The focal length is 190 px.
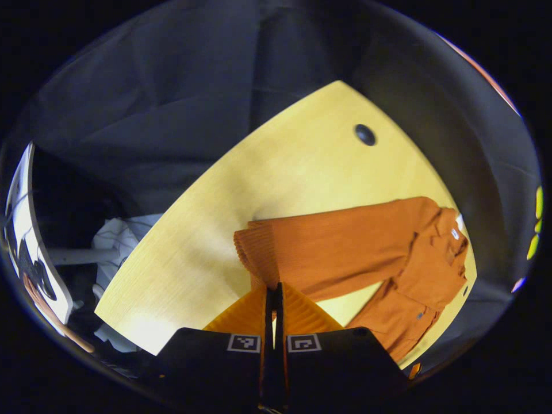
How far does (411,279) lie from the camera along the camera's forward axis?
256 millimetres

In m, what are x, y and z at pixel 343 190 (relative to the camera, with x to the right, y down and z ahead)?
(0.101, -0.028, 0.260)

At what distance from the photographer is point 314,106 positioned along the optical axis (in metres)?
0.285

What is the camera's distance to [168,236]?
19.6 cm

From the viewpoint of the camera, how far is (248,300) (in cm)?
11.1

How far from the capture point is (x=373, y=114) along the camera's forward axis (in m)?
0.316

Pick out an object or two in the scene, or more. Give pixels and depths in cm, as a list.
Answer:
- wooden bench (284, 167): 24.8 cm

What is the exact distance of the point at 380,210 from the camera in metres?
0.264

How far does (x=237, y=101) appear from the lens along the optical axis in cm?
43.2

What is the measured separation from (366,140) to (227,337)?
1.190 ft

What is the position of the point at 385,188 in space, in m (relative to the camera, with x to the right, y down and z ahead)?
(0.192, -0.037, 0.281)

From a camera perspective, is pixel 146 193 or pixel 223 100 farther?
pixel 146 193

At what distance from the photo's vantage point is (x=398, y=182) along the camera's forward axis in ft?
0.955

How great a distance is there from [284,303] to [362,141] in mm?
316

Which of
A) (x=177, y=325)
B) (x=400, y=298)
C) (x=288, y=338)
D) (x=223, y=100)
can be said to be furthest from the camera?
(x=223, y=100)

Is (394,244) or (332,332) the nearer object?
(332,332)

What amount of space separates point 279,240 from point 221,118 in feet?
1.565

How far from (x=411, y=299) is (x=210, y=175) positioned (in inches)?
17.28
